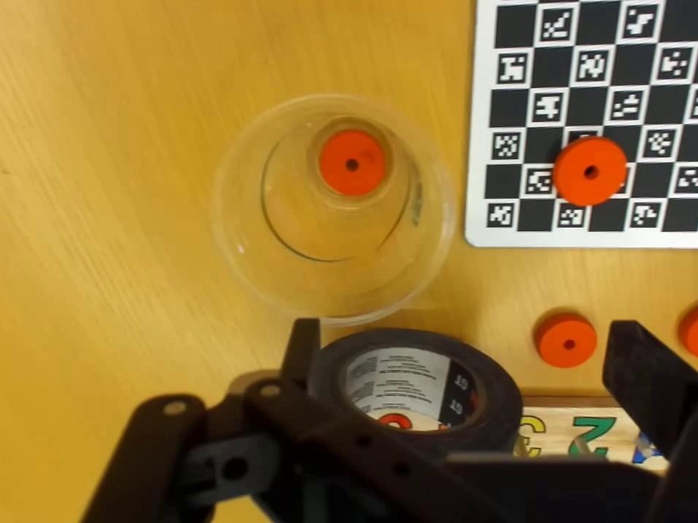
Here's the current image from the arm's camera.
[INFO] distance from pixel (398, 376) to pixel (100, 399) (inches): 8.6
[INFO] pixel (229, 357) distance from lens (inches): 14.5
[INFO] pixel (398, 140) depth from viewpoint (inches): 12.0
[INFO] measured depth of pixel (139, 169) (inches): 12.6
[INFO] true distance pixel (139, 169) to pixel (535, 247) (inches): 9.4
